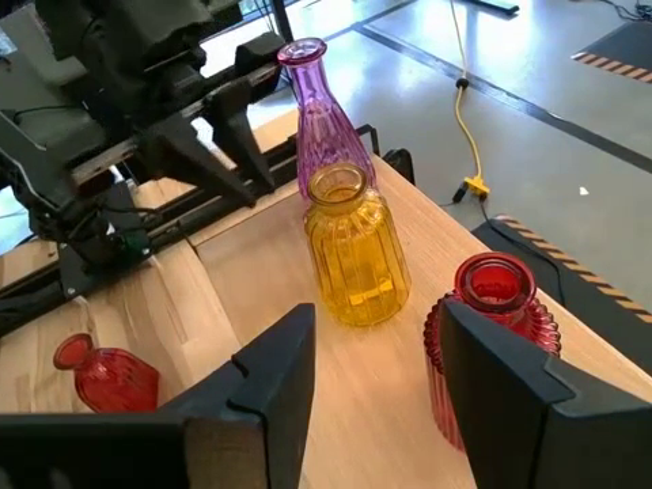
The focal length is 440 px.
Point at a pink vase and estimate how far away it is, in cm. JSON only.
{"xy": [326, 140], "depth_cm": 33.9}
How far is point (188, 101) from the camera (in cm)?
29.9
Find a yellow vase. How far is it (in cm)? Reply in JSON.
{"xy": [360, 266], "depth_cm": 27.4}
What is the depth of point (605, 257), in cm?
146.6
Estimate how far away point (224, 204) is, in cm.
65.4
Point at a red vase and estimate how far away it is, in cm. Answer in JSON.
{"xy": [116, 379], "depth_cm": 42.6}
